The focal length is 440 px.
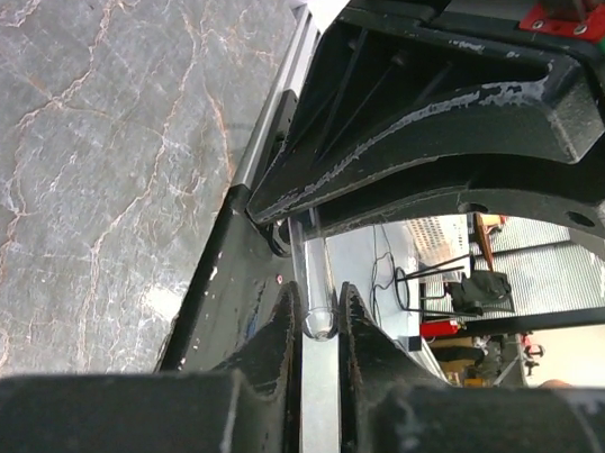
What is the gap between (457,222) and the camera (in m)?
0.944

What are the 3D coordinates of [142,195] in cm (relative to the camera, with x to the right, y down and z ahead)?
(-10.4, -2.0, 29.5)

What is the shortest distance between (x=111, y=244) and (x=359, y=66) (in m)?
0.189

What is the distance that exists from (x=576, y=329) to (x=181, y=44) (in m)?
4.287

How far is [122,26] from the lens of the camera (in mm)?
309

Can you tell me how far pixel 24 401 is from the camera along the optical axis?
3.4cm

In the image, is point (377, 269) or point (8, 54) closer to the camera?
point (8, 54)

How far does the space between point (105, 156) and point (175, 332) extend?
12.1cm

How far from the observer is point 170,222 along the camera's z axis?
0.313 m

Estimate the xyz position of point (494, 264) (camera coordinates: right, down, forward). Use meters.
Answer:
(1.866, 0.372, 4.171)

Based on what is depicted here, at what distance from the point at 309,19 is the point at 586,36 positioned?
0.638m

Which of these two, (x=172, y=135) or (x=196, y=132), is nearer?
(x=172, y=135)

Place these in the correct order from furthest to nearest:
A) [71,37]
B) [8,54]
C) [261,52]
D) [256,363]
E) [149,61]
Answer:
1. [261,52]
2. [149,61]
3. [71,37]
4. [8,54]
5. [256,363]

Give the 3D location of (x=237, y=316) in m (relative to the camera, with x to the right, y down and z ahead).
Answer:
(-0.052, 0.072, 0.357)

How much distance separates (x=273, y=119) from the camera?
0.475m

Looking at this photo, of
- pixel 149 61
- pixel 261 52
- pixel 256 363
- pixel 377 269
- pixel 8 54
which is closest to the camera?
pixel 256 363

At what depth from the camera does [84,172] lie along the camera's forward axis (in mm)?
259

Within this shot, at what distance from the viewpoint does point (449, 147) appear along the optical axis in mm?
113

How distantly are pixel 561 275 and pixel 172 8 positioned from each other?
448.9cm

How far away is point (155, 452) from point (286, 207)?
12.9 centimetres

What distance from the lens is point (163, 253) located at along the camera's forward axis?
30.2 centimetres

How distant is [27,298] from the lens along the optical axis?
0.710 ft

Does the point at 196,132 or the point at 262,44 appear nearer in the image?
the point at 196,132
